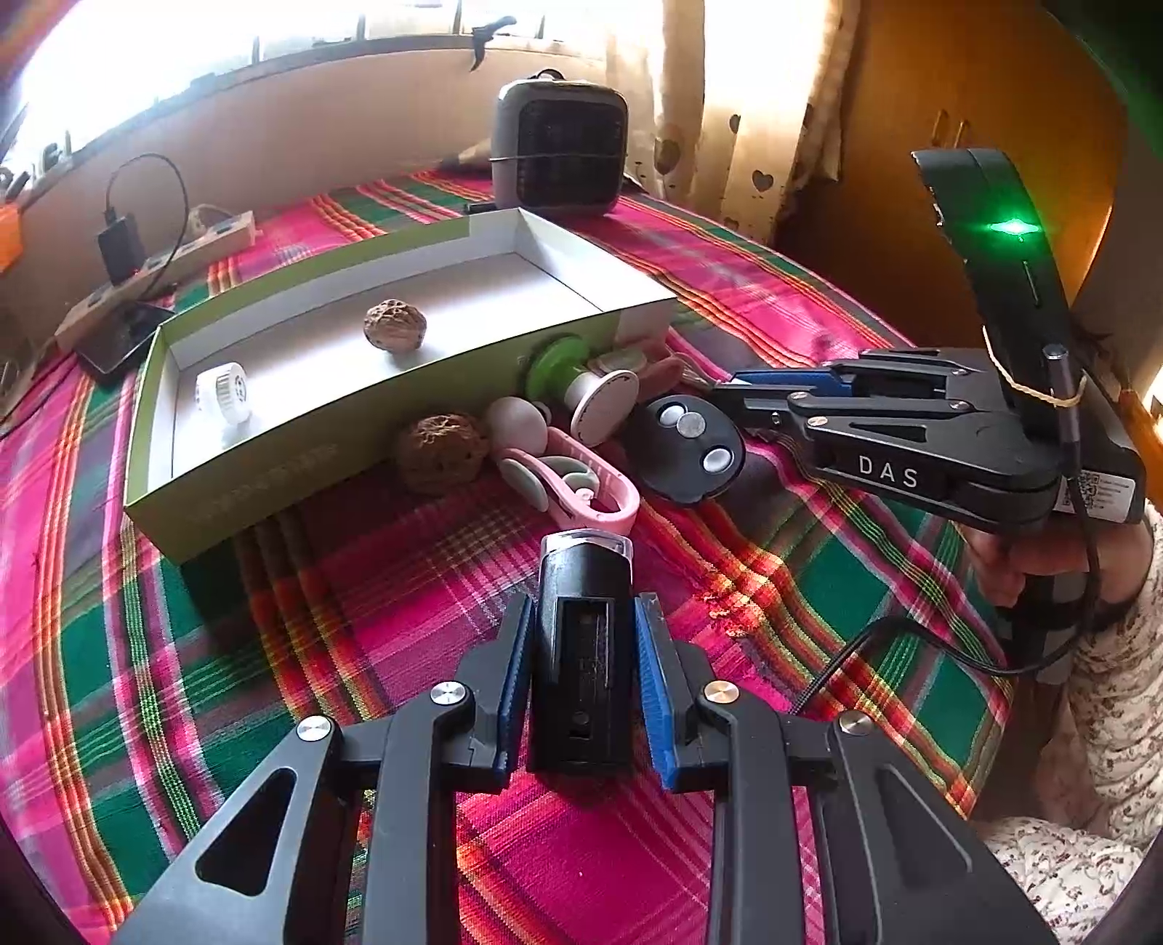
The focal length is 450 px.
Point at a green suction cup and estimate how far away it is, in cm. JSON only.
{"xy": [554, 368], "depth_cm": 16.6}
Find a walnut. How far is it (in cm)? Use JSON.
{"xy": [393, 326], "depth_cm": 18.0}
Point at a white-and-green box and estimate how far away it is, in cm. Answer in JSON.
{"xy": [498, 283], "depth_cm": 24.7}
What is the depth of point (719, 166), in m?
0.700
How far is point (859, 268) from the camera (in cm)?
79.7
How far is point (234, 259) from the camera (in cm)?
27.5
